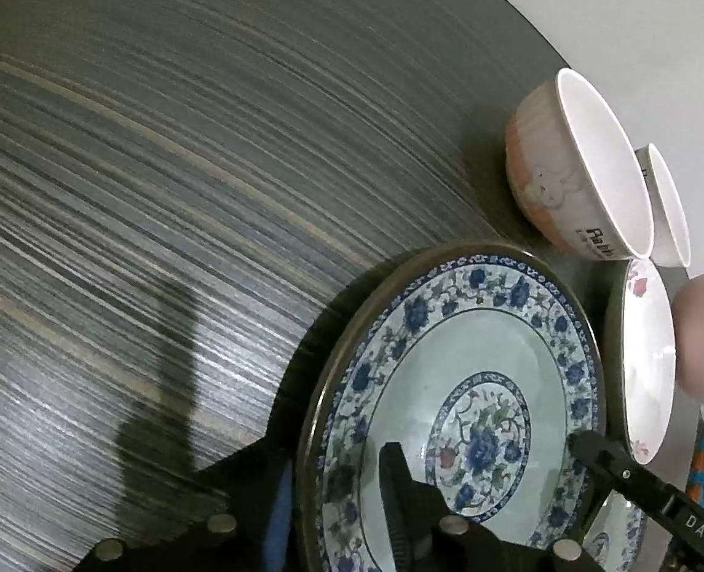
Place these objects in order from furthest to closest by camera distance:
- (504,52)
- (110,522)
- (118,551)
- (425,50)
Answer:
(504,52), (425,50), (110,522), (118,551)

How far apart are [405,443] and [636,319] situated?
0.28 meters

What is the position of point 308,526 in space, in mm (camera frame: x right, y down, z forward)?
(-14, 77, 105)

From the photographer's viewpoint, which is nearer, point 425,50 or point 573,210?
point 573,210

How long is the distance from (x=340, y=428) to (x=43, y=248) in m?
0.12

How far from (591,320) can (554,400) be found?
0.275 ft

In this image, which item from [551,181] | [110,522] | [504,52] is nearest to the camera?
[110,522]

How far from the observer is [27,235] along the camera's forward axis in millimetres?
99

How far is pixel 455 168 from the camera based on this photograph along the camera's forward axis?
199 mm

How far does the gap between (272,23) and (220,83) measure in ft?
0.18

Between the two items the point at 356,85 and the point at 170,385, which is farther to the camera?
the point at 356,85

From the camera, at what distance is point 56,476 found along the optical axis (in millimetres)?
88

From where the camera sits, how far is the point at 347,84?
0.580 feet

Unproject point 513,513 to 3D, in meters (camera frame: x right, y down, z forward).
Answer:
(0.092, 0.122, 0.172)

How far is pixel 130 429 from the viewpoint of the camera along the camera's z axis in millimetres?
105

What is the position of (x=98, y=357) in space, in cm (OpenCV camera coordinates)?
(-8.3, 2.0, 10.5)

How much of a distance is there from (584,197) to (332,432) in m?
0.16

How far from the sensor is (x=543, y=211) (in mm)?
189

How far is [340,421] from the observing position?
0.13 metres

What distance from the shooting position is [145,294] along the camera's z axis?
117 millimetres

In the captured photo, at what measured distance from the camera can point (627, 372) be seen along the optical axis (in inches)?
10.30

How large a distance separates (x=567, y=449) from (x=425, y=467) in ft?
0.38

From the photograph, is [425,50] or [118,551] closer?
[118,551]
